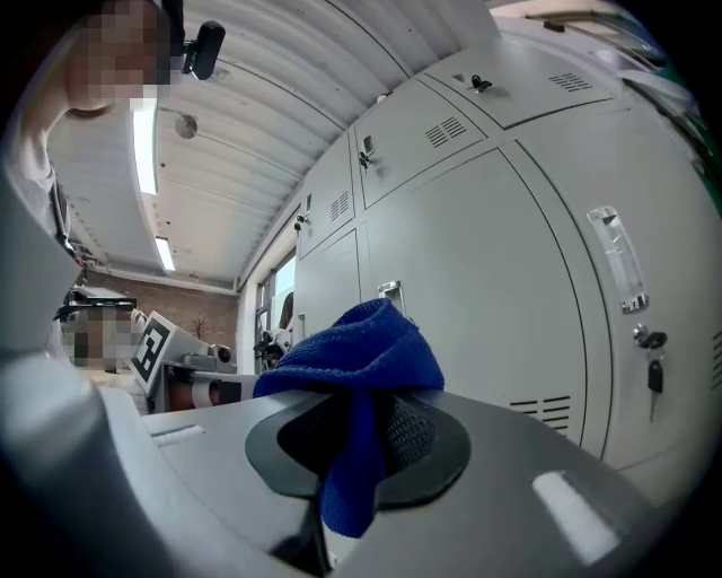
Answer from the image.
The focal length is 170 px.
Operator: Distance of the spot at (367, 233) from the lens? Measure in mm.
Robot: 325
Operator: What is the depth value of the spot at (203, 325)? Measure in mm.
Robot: 3230
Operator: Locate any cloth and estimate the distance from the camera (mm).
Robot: (358, 350), 86 mm
